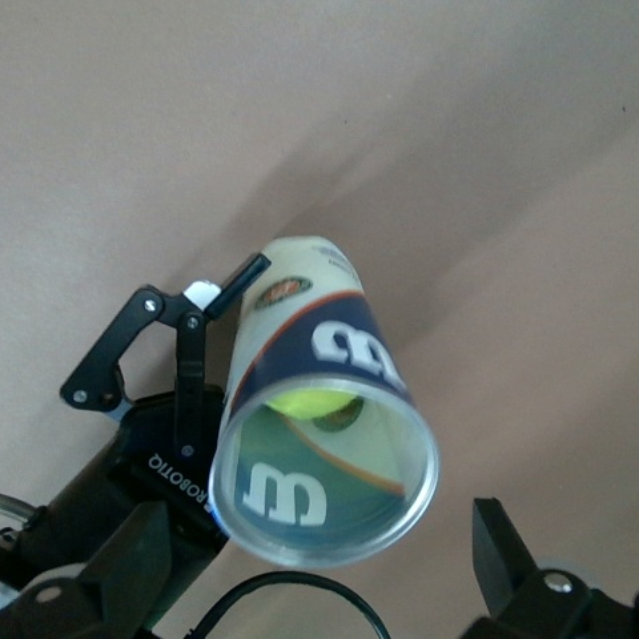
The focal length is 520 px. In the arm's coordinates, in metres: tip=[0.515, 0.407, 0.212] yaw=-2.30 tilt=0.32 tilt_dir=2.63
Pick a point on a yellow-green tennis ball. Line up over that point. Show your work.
Yellow-green tennis ball: pixel (301, 405)
Going straight down, the gripper lands at: (319, 436)
Error right in the image: about -0.007 m
Error up in the image: about 0.010 m
Image right, in the arm's axes = (cos(yaw), sin(yaw)) = (cos(-2.30), sin(-2.30)) = (-0.666, -0.746)
Image up, in the arm's axes = (-sin(yaw), cos(yaw)) = (0.746, -0.666)
Move = error right * image right + error up * image up = -0.007 * (-0.666, -0.746) + 0.010 * (0.746, -0.666) = (0.012, -0.001) m
New position = tip + move = (0.515, 0.407) + (0.012, -0.001) = (0.527, 0.406) m
Distance to move = sqrt(0.012^2 + (-0.001)^2) = 0.012 m
Lined up to begin with (within 0.02 m)? 0.012 < 0.02, so yes
